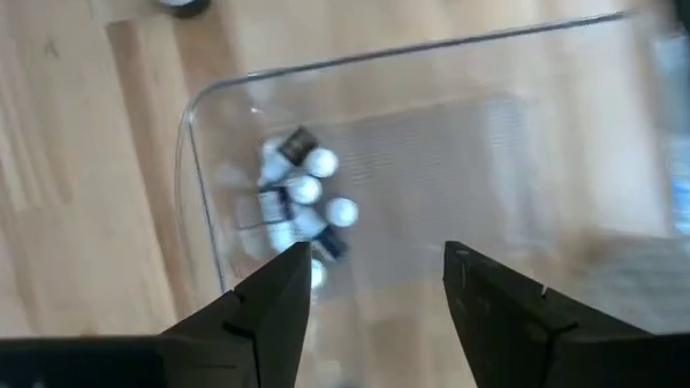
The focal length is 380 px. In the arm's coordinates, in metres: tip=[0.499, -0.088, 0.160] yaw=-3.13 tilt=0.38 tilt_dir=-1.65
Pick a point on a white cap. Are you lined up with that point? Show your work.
White cap: pixel (341, 214)
Where the gripper would land: (351, 222)
Gap right in the picture ≈ -0.008 m
Gap up in the picture ≈ 0.007 m
Picture right, in the arm's axes = (cos(yaw), sin(yaw)) = (cos(-3.13), sin(-3.13)) = (-1.000, -0.012)
Picture up, in the arm's axes = (-sin(yaw), cos(yaw)) = (0.012, -1.000)
Move = gap right × picture right + gap up × picture up = -0.008 × (-1.000, -0.012) + 0.007 × (0.012, -1.000) = (0.008, -0.007) m
New position = tip + move = (0.499, -0.088) + (0.008, -0.007) = (0.507, -0.095) m
Distance to move = √(0.008² + (-0.007)²) = 0.011 m
Lined up (within 0.02 m)? 0.011 < 0.02, so yes
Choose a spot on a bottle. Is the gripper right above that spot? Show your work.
Bottle: pixel (187, 7)
Where the gripper would land: (351, 222)
Gap right in the picture ≈ -0.112 m
Gap up in the picture ≈ 0.148 m
Picture right, in the arm's axes = (cos(yaw), sin(yaw)) = (cos(-3.13), sin(-3.13)) = (-1.000, -0.012)
Picture up, in the arm's axes = (-sin(yaw), cos(yaw)) = (0.012, -1.000)
Move = gap right × picture right + gap up × picture up = -0.112 × (-1.000, -0.012) + 0.148 × (0.012, -1.000) = (0.114, -0.147) m
New position = tip + move = (0.499, -0.088) + (0.114, -0.147) = (0.613, -0.235) m
Distance to move = √(0.114² + (-0.147)²) = 0.186 m
Lined up (within 0.02 m)? 0.186 ≥ 0.02, so no
